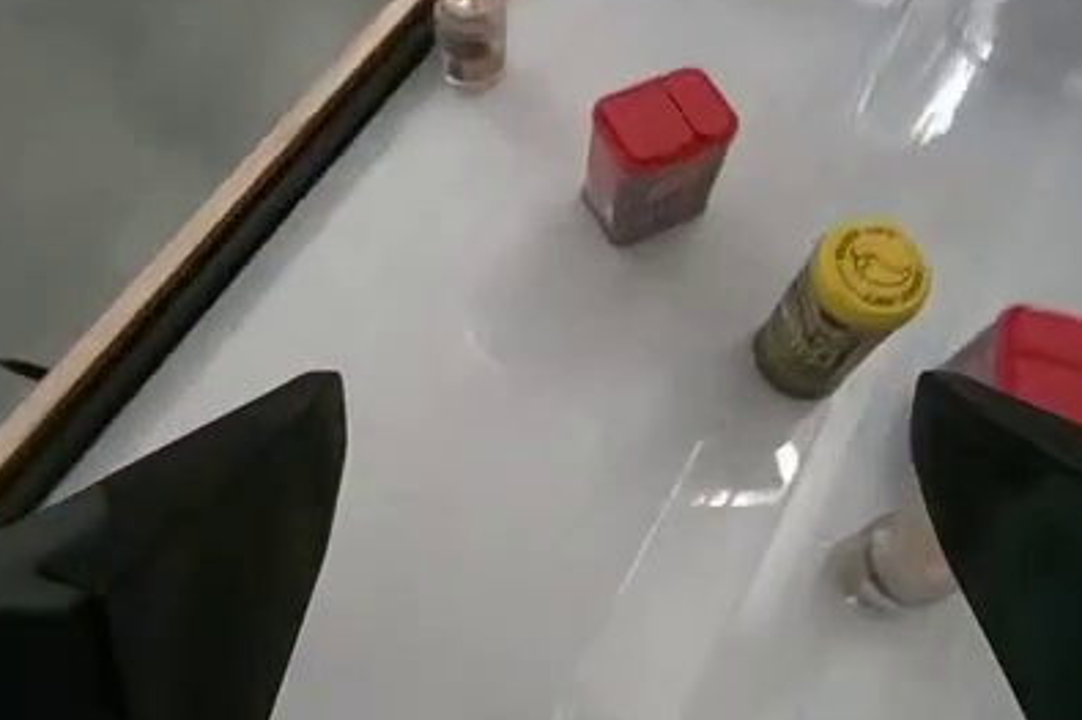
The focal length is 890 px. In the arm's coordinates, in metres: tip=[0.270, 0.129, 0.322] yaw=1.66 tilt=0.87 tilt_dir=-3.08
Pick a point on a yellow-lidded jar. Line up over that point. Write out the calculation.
Yellow-lidded jar: pixel (845, 305)
Going straight down, the gripper lands at: (565, 670)
Offset right in the picture: about 0.116 m
Offset up in the picture: about 0.131 m
Picture right, in the arm's axes = (cos(yaw), sin(yaw)) = (cos(1.66), sin(1.66)) = (-0.089, 0.996)
Picture up, in the arm's axes = (-sin(yaw), cos(yaw)) = (-0.996, -0.089)
Move = offset right * picture right + offset up * picture up = 0.116 * (-0.089, 0.996) + 0.131 * (-0.996, -0.089) = (-0.141, 0.104) m
New position = tip + move = (0.270, 0.129) + (-0.141, 0.104) = (0.129, 0.233) m
Distance to move = sqrt((-0.141)^2 + 0.104^2) = 0.175 m
Lined up already (within 0.02 m)? 0.175 >= 0.02, so no
